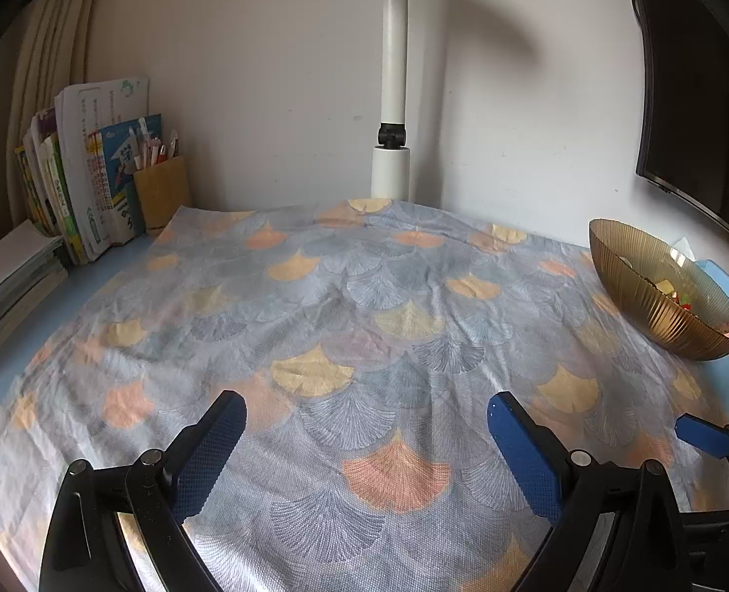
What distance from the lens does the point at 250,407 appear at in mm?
169

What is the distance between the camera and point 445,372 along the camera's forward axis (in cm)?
19.8

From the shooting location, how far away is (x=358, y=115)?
0.37m

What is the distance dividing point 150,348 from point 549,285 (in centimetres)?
39.9

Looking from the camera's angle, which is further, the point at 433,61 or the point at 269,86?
the point at 269,86

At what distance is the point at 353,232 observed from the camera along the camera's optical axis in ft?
1.12

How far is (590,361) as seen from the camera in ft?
0.65

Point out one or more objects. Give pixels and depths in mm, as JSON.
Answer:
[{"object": "yellow pen holder", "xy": [163, 196], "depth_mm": 394}, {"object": "white pole", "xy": [394, 85], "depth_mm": 283}]

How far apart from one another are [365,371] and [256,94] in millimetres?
433

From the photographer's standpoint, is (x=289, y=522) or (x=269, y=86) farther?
(x=269, y=86)

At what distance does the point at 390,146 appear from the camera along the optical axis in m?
0.33

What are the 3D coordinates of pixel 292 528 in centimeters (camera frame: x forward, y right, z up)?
(11.0, -3.4, -11.0)

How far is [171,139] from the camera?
36.5 cm

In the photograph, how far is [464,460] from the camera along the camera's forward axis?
0.468ft

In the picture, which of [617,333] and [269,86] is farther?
[269,86]

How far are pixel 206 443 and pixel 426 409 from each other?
13.3cm

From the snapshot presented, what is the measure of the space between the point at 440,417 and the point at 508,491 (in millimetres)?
63

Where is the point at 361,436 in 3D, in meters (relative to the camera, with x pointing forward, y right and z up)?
(0.157, -0.002, -0.079)
